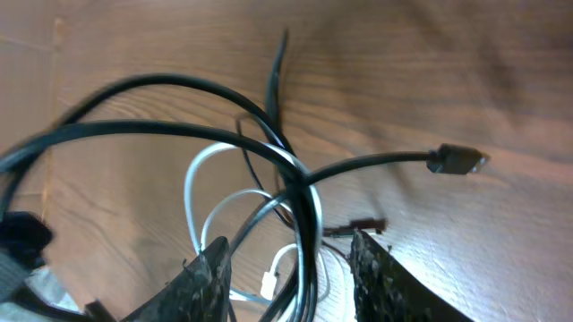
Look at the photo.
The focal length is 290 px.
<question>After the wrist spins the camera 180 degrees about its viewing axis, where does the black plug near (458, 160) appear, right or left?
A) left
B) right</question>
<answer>A)</answer>
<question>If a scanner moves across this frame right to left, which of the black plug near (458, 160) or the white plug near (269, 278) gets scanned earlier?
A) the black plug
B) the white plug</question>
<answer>A)</answer>
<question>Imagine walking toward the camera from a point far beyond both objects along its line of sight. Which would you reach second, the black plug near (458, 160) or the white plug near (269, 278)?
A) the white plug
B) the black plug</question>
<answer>B)</answer>
